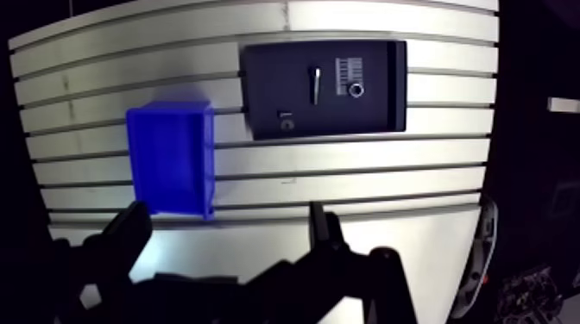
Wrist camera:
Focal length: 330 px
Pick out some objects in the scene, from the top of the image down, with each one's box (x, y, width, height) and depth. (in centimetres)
- black safe: [241, 40, 166, 100]; 43.1 cm
- blue plastic bin: [126, 102, 89, 118]; 46.0 cm

